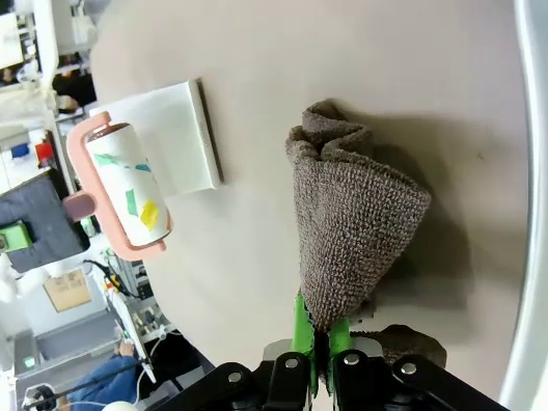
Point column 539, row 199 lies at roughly 11.5 centimetres from the camera.
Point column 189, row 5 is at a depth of 30.6 centimetres.
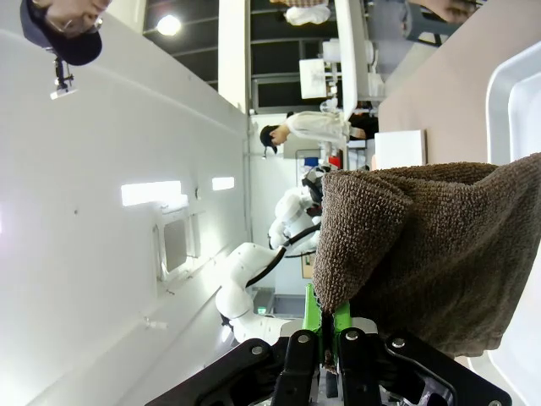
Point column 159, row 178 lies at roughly 278.1 centimetres from the camera.
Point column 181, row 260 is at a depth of 315.1 centimetres.
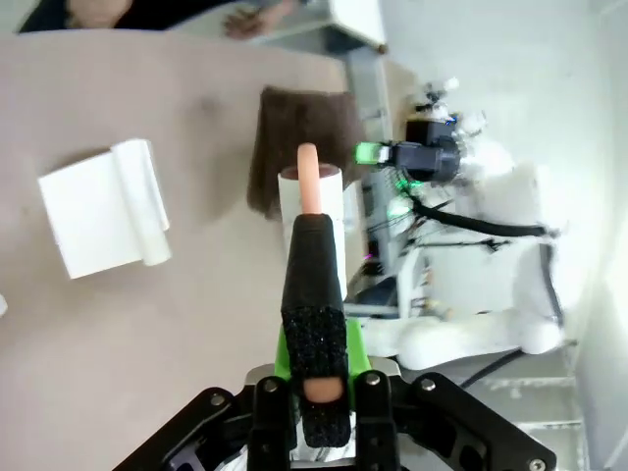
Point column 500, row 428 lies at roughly 7.9 centimetres from the camera.
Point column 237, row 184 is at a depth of 53.2 centimetres.
